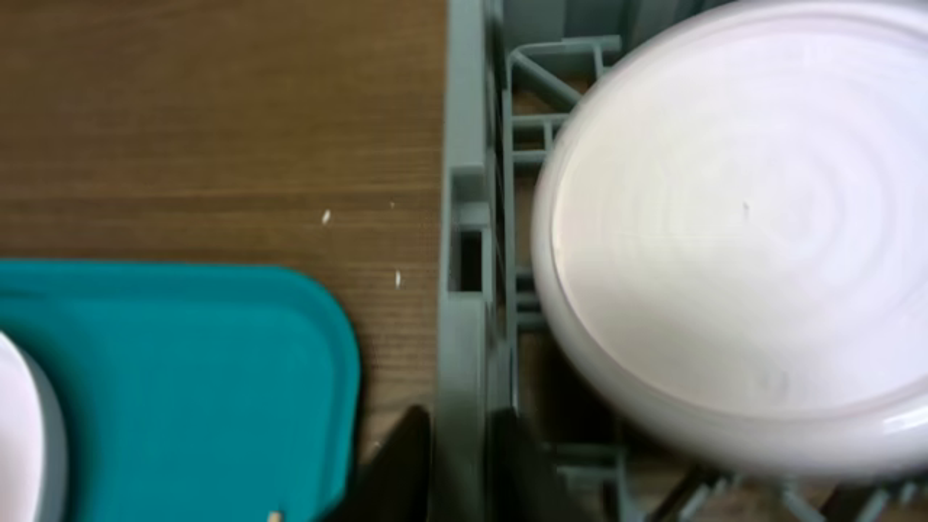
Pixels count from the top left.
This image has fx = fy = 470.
Prompt: L/R offset to the round white plate located at (34, 451) from the tips in mm? Tell me briefly.
Response: 167 mm to the left or so.

Prompt: Teleop question: on the wrist feed, do I drive up or down to aim at the round white plate located at (34, 451)? Tell me briefly.
Response: Down, toward the round white plate located at (34, 451).

Prompt: For this image, determine the depth of the round white plate located at (34, 451). Measure in mm. Tell me briefly.
Response: About 182 mm.

